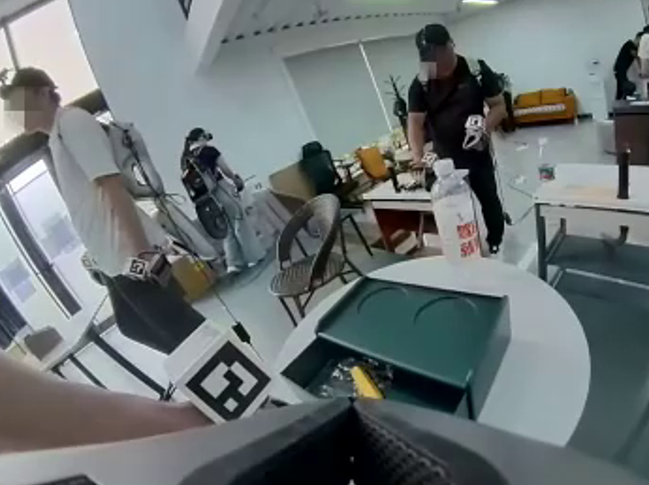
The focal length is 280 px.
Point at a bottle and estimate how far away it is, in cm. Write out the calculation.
Pixel: (463, 219)
Edge pixels: (444, 158), (463, 258)
Apparent size = sqrt((463 - 444)^2 + (258 - 158)^2) = 102 px
Real size ≈ 16.3 cm
Distance from the camera = focal length * real size / apparent size = 280 * 16.3 / 102 = 44.7 cm
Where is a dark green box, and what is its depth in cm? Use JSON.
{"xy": [422, 339], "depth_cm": 34.2}
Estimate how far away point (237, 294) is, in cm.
256.5
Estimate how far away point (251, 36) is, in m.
3.209
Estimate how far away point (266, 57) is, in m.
3.412
